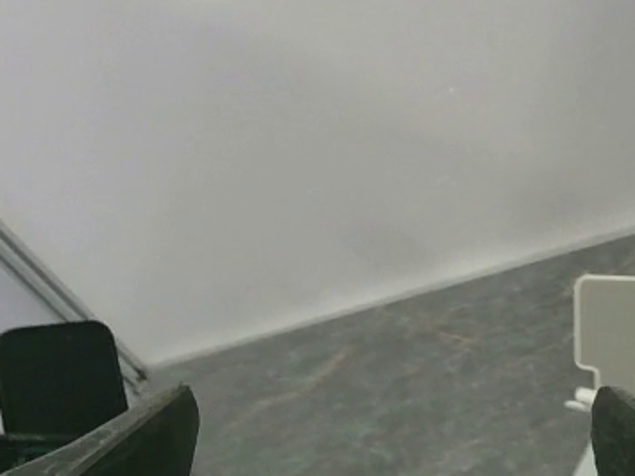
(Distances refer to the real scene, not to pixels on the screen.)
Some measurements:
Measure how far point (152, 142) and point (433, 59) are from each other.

Approximately 12.8 inches.

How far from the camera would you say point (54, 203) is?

Depth: 35.4 inches.

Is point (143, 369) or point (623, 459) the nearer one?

It's point (623, 459).

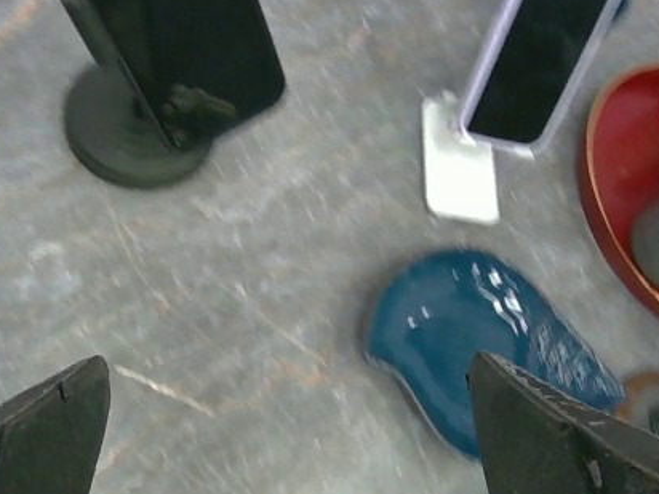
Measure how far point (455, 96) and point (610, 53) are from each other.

Approximately 9.3 inches.

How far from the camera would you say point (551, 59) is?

Depth: 18.6 inches.

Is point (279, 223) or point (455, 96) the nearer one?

It's point (279, 223).

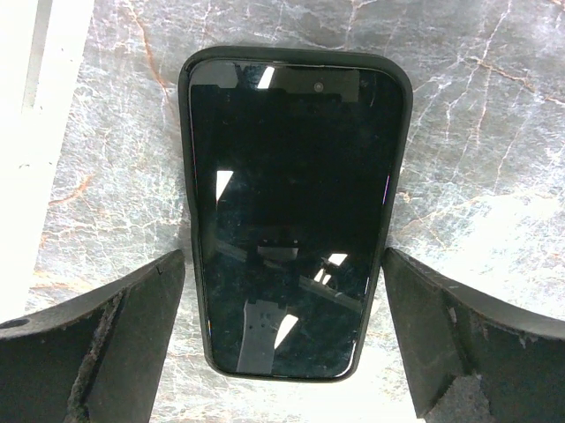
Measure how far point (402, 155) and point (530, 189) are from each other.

Approximately 2.2 inches.

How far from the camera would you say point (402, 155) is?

Depth: 5.0 inches.

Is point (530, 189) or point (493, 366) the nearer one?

It's point (493, 366).

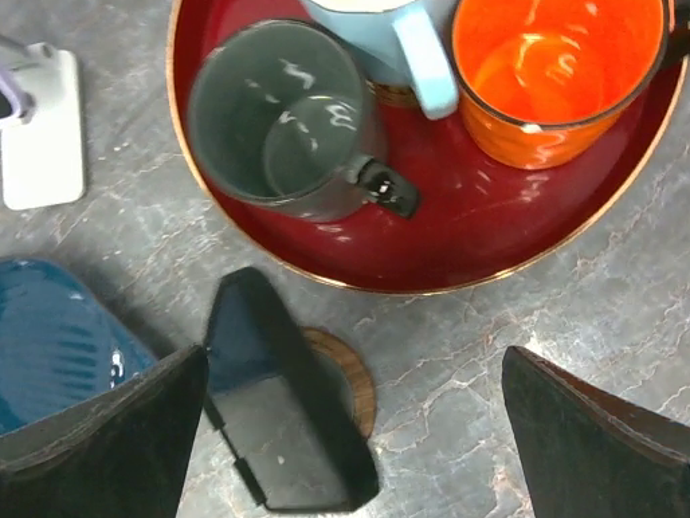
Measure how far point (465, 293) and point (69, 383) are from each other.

Approximately 10.8 inches.

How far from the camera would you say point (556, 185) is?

Depth: 11.7 inches.

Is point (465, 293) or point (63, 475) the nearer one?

It's point (63, 475).

